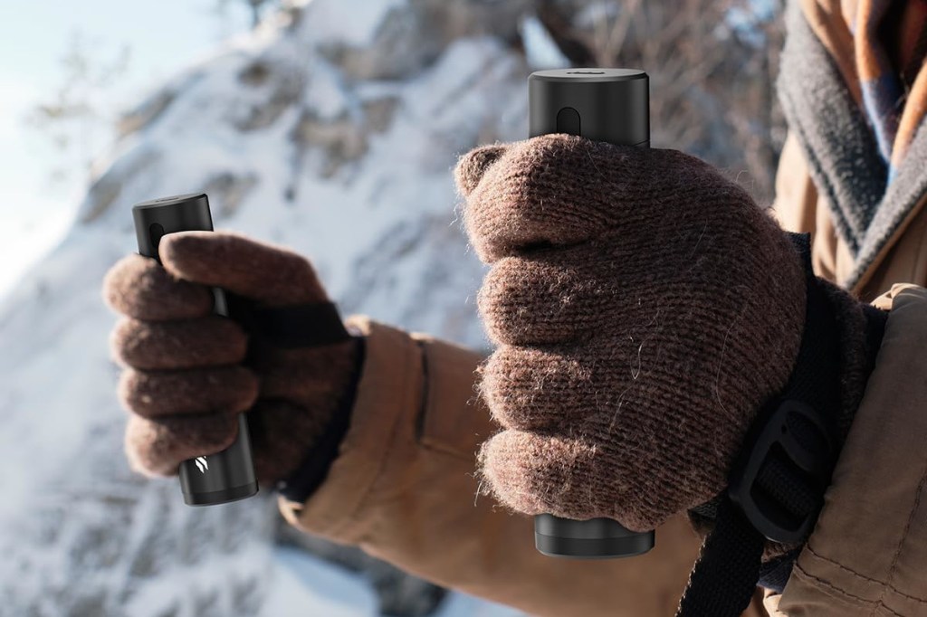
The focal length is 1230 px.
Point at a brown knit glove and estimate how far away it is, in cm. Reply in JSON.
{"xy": [623, 324], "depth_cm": 32.3}
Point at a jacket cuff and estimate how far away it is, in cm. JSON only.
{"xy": [365, 433], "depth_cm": 51.0}
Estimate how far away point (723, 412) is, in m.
0.32
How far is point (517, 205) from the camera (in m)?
0.32
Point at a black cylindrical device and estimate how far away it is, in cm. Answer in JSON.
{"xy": [613, 124], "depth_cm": 33.2}
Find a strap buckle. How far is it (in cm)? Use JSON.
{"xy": [783, 471], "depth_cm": 31.9}
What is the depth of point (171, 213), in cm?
43.0
